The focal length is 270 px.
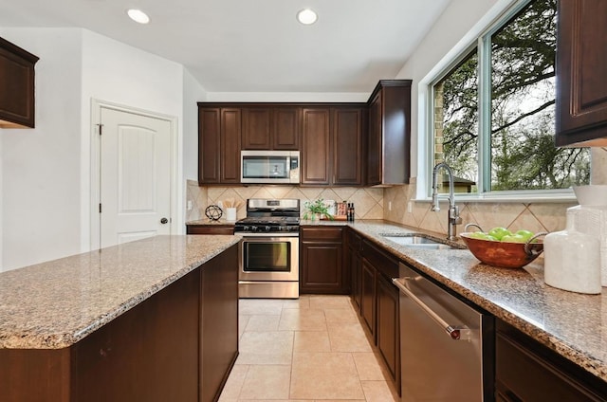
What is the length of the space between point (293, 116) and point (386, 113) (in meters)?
1.26

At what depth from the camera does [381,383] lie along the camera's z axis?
175 centimetres

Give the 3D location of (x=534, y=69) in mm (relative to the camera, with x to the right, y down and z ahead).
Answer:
(1254, -713, 1454)

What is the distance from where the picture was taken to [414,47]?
266 cm

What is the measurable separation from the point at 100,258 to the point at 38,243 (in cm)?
199

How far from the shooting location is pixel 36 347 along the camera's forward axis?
522mm

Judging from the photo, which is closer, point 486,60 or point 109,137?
point 486,60

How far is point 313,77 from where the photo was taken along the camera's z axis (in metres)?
3.33

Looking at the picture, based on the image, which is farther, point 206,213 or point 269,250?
point 206,213

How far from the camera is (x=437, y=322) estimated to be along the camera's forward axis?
1.01m

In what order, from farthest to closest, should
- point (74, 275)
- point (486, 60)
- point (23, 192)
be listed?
1. point (23, 192)
2. point (486, 60)
3. point (74, 275)

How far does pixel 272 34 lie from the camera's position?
8.18ft

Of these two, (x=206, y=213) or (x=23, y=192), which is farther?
(x=206, y=213)

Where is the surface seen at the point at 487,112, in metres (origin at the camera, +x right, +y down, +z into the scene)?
(1.25, -0.60, 1.82)

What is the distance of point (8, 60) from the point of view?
220 cm

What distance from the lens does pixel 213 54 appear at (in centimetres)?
286

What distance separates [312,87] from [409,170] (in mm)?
1744

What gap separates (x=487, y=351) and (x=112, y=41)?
3.65 m

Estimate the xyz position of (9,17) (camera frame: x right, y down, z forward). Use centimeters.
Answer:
(-259, -161, 235)

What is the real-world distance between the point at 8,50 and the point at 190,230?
2154mm

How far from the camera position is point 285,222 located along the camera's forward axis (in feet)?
11.0

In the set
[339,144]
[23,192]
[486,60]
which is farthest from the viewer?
[339,144]

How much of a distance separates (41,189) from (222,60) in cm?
216
